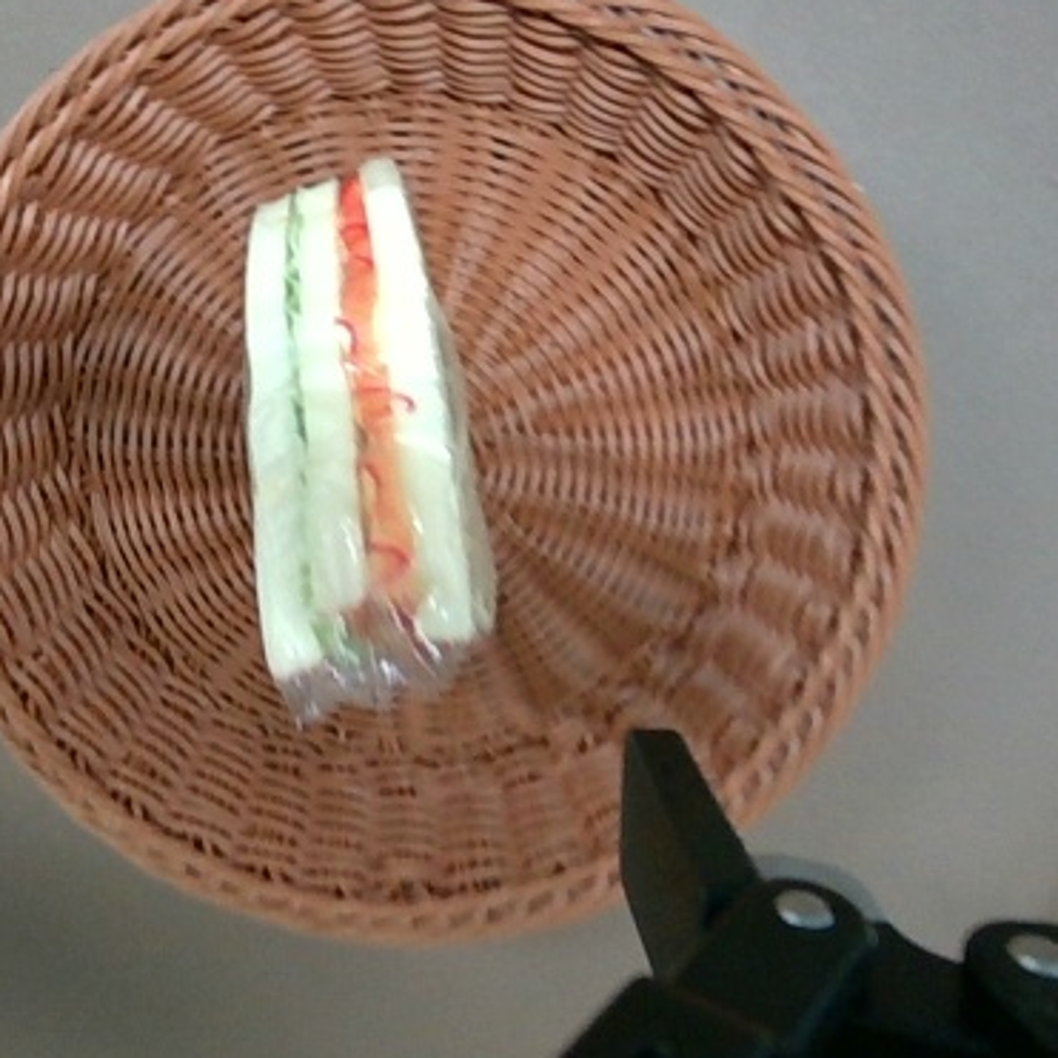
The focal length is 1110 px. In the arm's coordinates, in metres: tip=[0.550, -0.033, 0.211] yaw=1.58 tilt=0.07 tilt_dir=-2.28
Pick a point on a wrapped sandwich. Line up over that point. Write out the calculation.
Wrapped sandwich: at (357, 440)
Going straight down, the gripper lands at: (348, 584)
Error right in the image: about 0.001 m
Error up in the image: about 0.029 m
Image right, in the arm's axes = (cos(yaw), sin(yaw)) = (cos(1.58), sin(1.58)) = (-0.009, 1.000)
Image up, in the arm's axes = (-sin(yaw), cos(yaw)) = (-1.000, -0.009)
Move = error right * image right + error up * image up = 0.001 * (-0.009, 1.000) + 0.029 * (-1.000, -0.009) = (-0.029, 0.001) m
Target = tip + move = (0.550, -0.033) + (-0.029, 0.001) = (0.521, -0.032) m
Length of the move = sqrt((-0.029)^2 + 0.001^2) = 0.029 m
Lined up before the move (within 0.02 m)? 0.029 >= 0.02, so no
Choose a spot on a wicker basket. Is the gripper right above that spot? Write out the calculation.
Wicker basket: at (722, 263)
Going straight down, the gripper lands at: (348, 584)
Error right in the image: about 0.108 m
Error up in the image: about 0.068 m
Image right, in the arm's axes = (cos(yaw), sin(yaw)) = (cos(1.58), sin(1.58)) = (-0.009, 1.000)
Image up, in the arm's axes = (-sin(yaw), cos(yaw)) = (-1.000, -0.009)
Move = error right * image right + error up * image up = 0.108 * (-0.009, 1.000) + 0.068 * (-1.000, -0.009) = (-0.069, 0.107) m
Target = tip + move = (0.550, -0.033) + (-0.069, 0.107) = (0.481, 0.074) m
Length of the move = sqrt((-0.069)^2 + 0.107^2) = 0.127 m
Lined up (within 0.02 m)? 0.127 >= 0.02, so no
